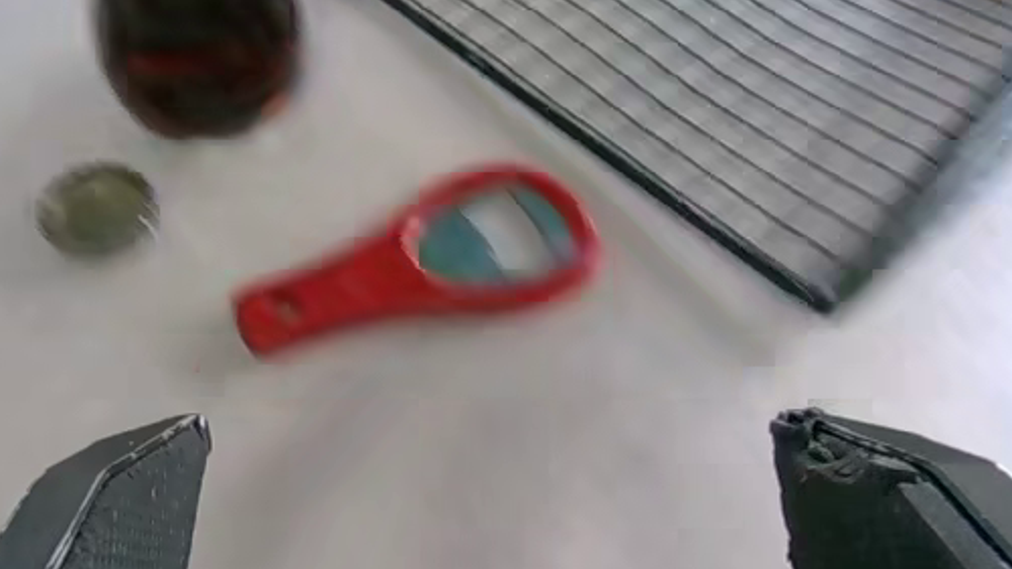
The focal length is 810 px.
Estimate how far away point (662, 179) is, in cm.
20.8
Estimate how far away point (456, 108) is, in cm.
21.8
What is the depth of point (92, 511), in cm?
7.0
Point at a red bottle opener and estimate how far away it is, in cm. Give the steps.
Location: (385, 276)
Edges: (242, 290), (589, 220)
Apparent size = √((589 − 242)² + (290 − 220)²) = 354 px
Actual size ≈ 8.4 cm
Depth = focal length × actual size / apparent size = 810 × 8.4 / 354 = 19.2 cm
